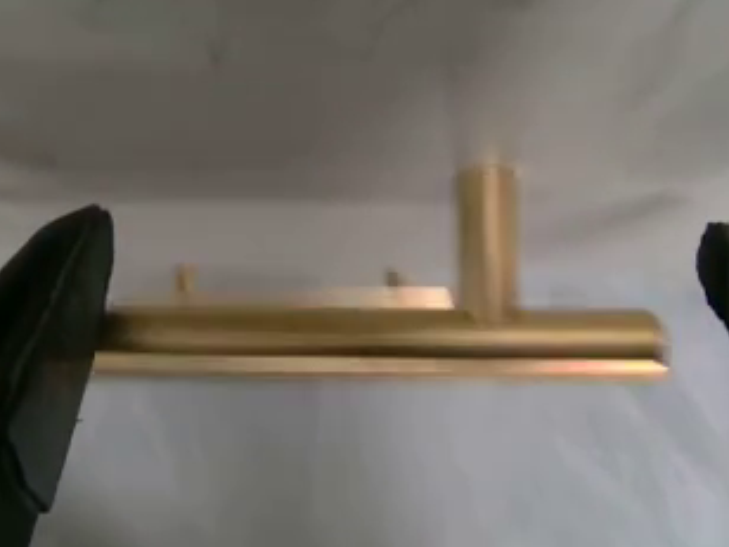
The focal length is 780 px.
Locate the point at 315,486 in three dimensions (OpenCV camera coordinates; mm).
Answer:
(-36, 159, 581)

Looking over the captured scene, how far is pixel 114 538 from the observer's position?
22.48 inches

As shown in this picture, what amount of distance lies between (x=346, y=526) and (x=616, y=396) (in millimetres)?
227

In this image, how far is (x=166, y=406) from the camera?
577 mm

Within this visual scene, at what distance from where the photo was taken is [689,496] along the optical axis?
595 mm

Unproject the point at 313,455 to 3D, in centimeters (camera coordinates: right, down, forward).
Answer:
(-3.8, 13.7, 58.3)

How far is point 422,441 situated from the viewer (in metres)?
0.59

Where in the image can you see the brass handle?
(313, 335)

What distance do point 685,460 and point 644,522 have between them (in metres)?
0.06

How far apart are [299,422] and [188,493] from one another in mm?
97

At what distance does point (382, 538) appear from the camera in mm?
580

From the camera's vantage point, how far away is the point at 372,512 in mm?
582

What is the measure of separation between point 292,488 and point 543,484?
0.19m

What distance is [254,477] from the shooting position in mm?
580

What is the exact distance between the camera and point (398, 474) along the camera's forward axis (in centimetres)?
58.6
